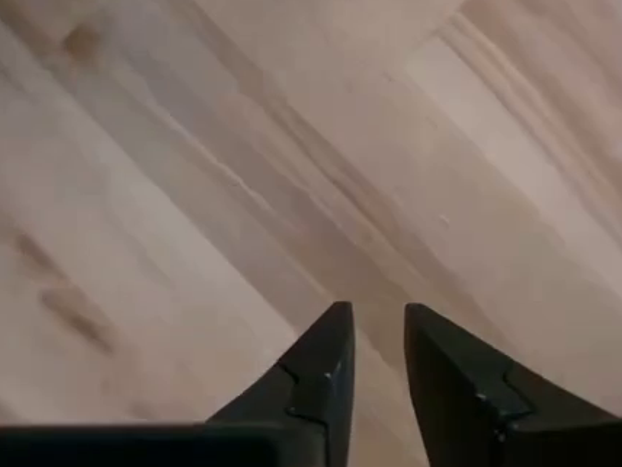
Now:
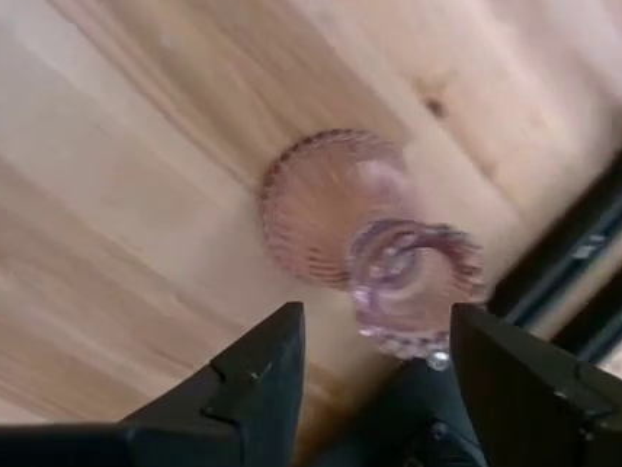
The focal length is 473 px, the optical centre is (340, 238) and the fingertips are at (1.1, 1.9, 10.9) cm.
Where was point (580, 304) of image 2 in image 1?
out of view
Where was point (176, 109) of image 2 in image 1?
[618, 224]
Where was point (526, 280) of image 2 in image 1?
out of view
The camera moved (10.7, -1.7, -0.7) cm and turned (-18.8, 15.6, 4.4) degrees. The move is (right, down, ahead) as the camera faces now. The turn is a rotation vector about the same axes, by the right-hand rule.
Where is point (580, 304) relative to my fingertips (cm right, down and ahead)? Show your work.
Match in image 1: out of view, so can't triangulate
Depth by eye: about 27.2 cm
Right of the camera = (x - centre x) * depth / focal length = (580 - 340) * 27.2 / 473 = 13.8 cm
Down from the camera = (y - centre y) * depth / focal length = (304 - 238) * 27.2 / 473 = 3.8 cm
Offset = (right, down, depth) - fingertips = (13.8, 3.8, 27.2) - (1.1, 1.9, 10.9) = (12.7, 1.9, 16.3) cm
Between the fingers? no
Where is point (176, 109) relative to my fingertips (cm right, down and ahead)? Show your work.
Match in image 1: (618, 224)
Lens distortion: small
Corrected for the turn = (618, 224) rotated by (18.8, -15.6, -4.4) degrees = (470, 55)
Parallax in x = 470 - 176 = 294 px
Pixels from centre = 470 - 340 = 130 px
Depth = (focal length * move right - pixels from centre * move ahead) / parallax = (473 * 10.7 - 130 * (-0.7)) / 294 = (5061.1 - (-91)) / 294 = 5152.1 / 294 = 17.5 cm
Right of the camera = (x - centre x) * depth / focal length = (176 - 340) * 17.5 / 473 = -6.1 cm
Down from the camera = (y - centre y) * depth / focal length = (109 - 238) * 17.5 / 473 = -4.8 cm
Offset = (right, down, depth) - fingertips = (-6.1, -4.8, 17.5) - (1.1, 1.9, 10.9) = (-7.2, -6.7, 6.6) cm
Between the fingers? no
